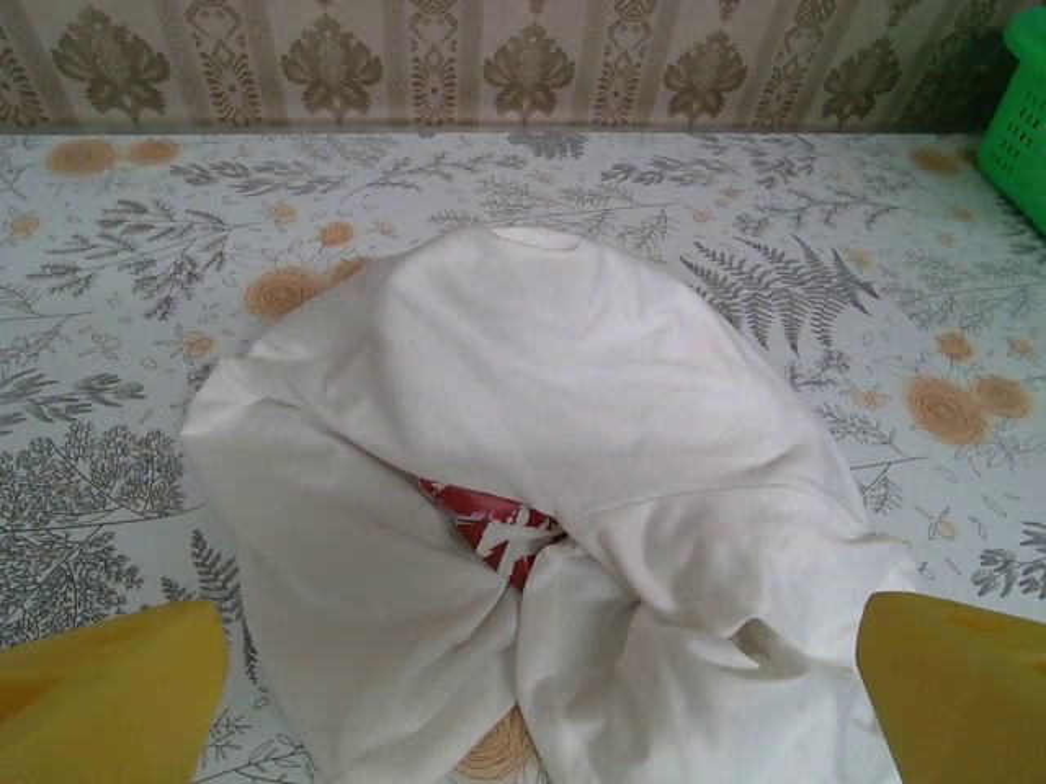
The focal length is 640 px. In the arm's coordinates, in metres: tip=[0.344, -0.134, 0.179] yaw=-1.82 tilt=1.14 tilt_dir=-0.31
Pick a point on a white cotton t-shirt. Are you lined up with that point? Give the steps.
White cotton t-shirt: pixel (540, 392)
Going straight down, the gripper lands: below the picture
Offset right in the picture ≈ 0.015 m
Offset up in the picture ≈ 0.125 m
Picture right, in the arm's axes = (cos(yaw), sin(yaw)) = (cos(-1.82), sin(-1.82)) = (-0.247, -0.969)
Picture up, in the arm's axes = (-sin(yaw), cos(yaw)) = (0.969, -0.247)
Move = offset right * picture right + offset up * picture up = 0.015 * (-0.247, -0.969) + 0.125 * (0.969, -0.247) = (0.117, -0.045) m
Target = tip + move = (0.344, -0.134) + (0.117, -0.045) = (0.461, -0.179) m
Length of the move = sqrt(0.117^2 + (-0.045)^2) = 0.125 m
Lined up (within 0.02 m)? 0.125 >= 0.02, so no
